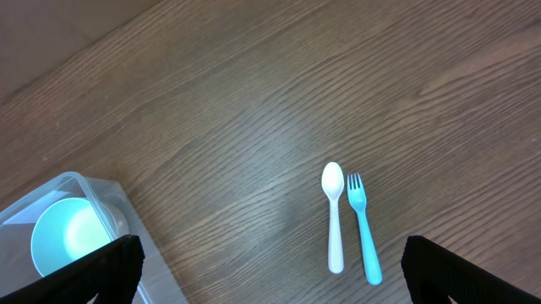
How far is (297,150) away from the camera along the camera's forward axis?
1.403ft

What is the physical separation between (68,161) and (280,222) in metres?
0.38

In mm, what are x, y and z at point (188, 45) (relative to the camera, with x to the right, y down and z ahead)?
(-138, -182, 471)

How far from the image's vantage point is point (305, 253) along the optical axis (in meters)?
0.41

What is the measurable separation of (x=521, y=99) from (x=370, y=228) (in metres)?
0.29

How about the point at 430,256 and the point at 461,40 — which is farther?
the point at 461,40

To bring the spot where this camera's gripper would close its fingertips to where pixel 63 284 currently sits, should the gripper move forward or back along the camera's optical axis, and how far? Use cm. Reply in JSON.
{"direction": "back", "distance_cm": 3.3}

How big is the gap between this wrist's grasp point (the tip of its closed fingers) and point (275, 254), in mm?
339

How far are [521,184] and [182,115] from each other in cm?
51.9

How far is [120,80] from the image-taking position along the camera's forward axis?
476 mm

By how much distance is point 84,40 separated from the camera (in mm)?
476

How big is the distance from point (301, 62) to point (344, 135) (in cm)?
13.8

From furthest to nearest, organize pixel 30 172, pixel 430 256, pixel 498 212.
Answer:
pixel 30 172 > pixel 498 212 > pixel 430 256

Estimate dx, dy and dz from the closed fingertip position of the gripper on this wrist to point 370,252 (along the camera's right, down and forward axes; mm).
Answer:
(145, 109, 292)

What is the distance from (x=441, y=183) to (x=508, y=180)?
3.59 inches

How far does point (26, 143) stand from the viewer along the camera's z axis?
1.576ft

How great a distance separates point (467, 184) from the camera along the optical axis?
395mm

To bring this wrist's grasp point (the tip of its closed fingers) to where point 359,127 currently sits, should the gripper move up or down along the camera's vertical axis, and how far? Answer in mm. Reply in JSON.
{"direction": "up", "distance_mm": 70}

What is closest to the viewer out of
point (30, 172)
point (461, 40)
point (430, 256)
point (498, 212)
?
point (430, 256)

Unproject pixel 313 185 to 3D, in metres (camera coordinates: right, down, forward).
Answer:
(0.069, 0.053, 0.418)

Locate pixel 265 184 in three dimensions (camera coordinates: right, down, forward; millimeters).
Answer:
(-3, 52, 426)

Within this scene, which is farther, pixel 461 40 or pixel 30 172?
pixel 30 172

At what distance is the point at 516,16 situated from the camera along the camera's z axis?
41.7 centimetres

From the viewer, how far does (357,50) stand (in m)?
0.44

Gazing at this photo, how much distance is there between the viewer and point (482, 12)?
0.42 meters

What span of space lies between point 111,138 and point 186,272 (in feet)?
0.84
